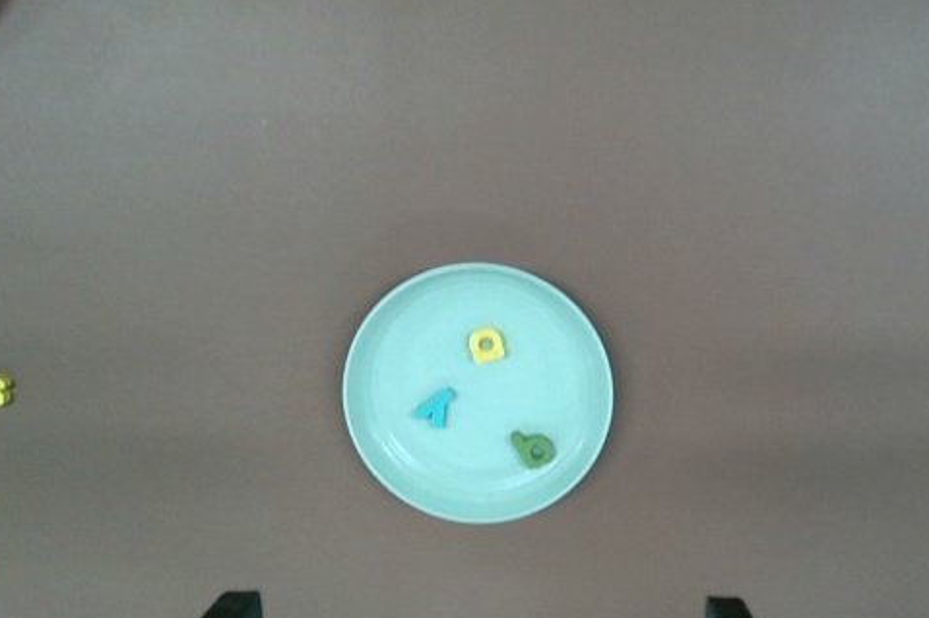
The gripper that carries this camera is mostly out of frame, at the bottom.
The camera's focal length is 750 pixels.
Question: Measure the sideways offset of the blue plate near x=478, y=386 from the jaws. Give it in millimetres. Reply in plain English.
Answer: My estimate is 32mm left.

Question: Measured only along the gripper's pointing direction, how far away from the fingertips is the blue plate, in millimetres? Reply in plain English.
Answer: 407mm forward.

